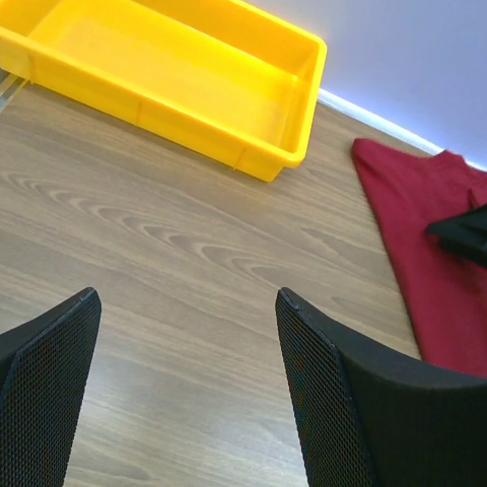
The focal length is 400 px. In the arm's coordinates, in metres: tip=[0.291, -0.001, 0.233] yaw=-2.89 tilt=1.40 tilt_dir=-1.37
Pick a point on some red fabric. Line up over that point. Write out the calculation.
Red fabric: at (467, 320)
Going straight down, the gripper lands at: (122, 395)
Error right in the image ≈ 0.388 m
Error up in the image ≈ 0.095 m
Image right, in the arm's axes = (cos(yaw), sin(yaw)) = (cos(-2.89), sin(-2.89)) = (-0.969, -0.249)
Image up, in the arm's axes = (-sin(yaw), cos(yaw)) = (0.249, -0.969)
Move = error right × image right + error up × image up = 0.388 × (-0.969, -0.249) + 0.095 × (0.249, -0.969) = (-0.352, -0.189) m
New position = tip + move = (0.291, -0.001) + (-0.352, -0.189) = (-0.061, -0.190) m
Distance to move = √((-0.352)² + (-0.189)²) = 0.400 m
Already lined up (within 0.02 m)? 0.400 ≥ 0.02, so no
